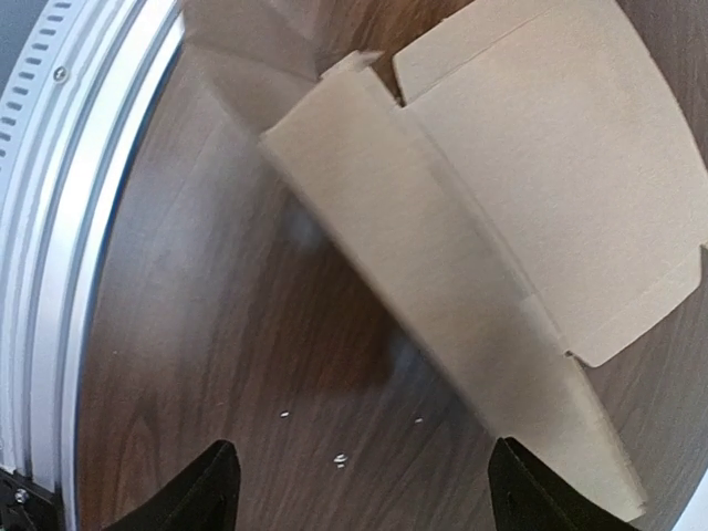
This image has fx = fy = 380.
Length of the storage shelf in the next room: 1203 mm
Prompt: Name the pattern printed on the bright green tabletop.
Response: The tabletop is brown wood grain, not green.

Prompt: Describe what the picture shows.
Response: An unfolded piece of brown cardboard lies on a dark wood-grain surface, with a silvery metal frame at the left and two black gripper fingers at the bottom.

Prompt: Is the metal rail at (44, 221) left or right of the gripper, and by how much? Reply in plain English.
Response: The lateral move that lines the hand up with the metal rail at (44, 221) is 19.6 centimeters to the left.

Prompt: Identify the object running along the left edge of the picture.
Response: It is a silvery, ridged metal rail.

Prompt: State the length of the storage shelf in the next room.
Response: The storage shelf in the next room is 1203 mm long.

